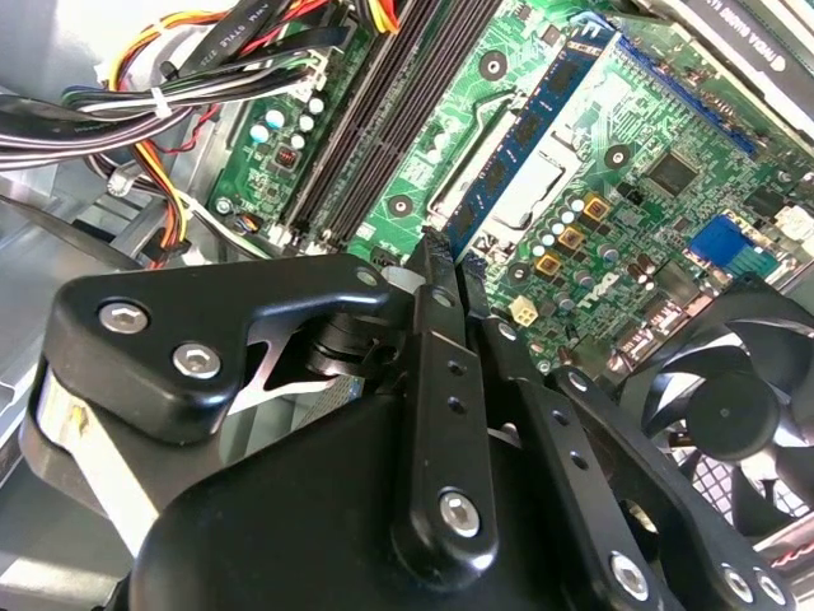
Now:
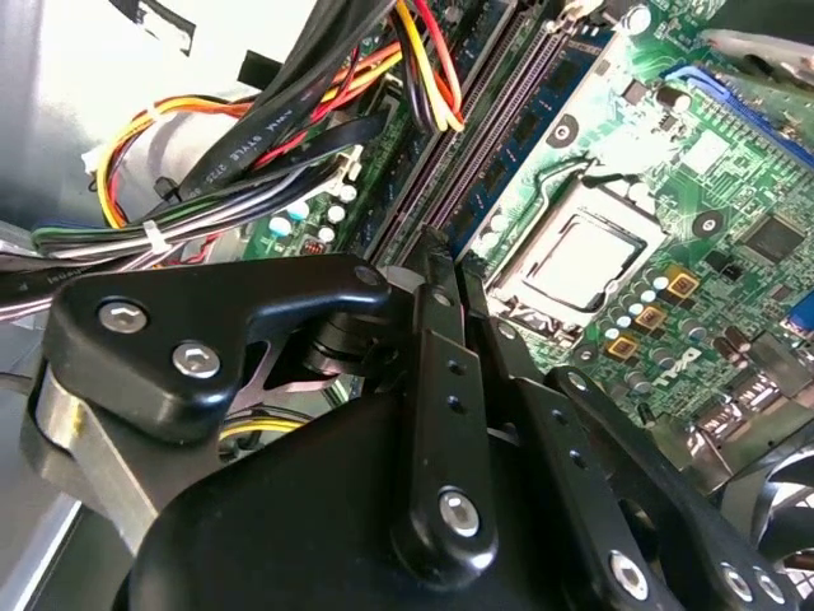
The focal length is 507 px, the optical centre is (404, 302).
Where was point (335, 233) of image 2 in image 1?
[305, 141]
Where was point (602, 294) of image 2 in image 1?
[529, 214]
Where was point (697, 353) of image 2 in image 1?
[614, 277]
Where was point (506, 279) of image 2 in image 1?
[448, 194]
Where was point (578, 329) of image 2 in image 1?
[511, 246]
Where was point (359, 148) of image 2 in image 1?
[324, 61]
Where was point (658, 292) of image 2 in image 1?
[577, 215]
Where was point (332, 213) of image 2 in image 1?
[303, 122]
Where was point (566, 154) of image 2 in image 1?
[498, 87]
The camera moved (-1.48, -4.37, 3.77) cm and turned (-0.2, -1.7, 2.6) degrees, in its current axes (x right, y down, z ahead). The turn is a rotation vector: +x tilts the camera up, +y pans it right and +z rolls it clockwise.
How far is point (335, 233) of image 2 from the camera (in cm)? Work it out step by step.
Match in image 1: (305, 141)
Lens distortion: small
Without the rotation = (305, 141) rotated by (0.2, 1.7, -2.6) degrees = (313, 144)
Shift in y = 144 − 233 = -89 px
Pixels from centre = 144 − 302 = -158 px
Depth = (focal length × move down − pixels from centre × move ahead) / shift = (507 × (-4.37) − (-158) × 3.77) / (-89) = (-2215.59 − (-595.66)) / (-89) = -1619.93 / (-89) = 18.2 cm
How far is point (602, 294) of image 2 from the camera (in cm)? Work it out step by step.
Match in image 1: (529, 214)
Lens distortion: small
Without the rotation = (529, 214) rotated by (0.2, 1.7, -2.6) degrees = (541, 206)
Shift in y = 206 − 294 = -88 px
Pixels from centre = 206 − 302 = -96 px
Depth = (focal length × move down − pixels from centre × move ahead) / shift = (507 × (-4.37) − (-96) × 3.77) / (-88) = (-2215.59 − (-361.92)) / (-88) = -1853.67 / (-88) = 21.1 cm
